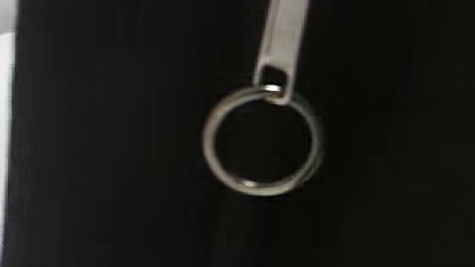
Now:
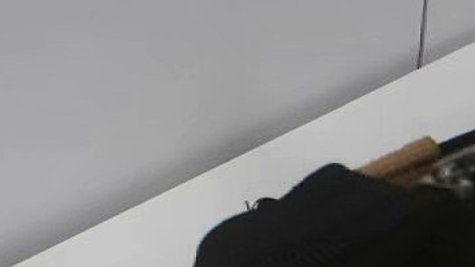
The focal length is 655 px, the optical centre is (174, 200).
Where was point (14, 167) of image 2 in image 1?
out of view
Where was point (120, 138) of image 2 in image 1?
out of view
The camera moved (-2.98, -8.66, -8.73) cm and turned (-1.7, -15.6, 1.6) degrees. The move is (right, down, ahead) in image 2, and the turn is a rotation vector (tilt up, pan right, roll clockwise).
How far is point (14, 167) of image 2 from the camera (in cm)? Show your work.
Same point in image 1: out of view, so can't triangulate
Estimated depth ≈ 43.7 cm
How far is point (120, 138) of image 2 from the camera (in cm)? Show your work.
Same point in image 1: out of view, so can't triangulate
Estimated depth ≈ 47.1 cm
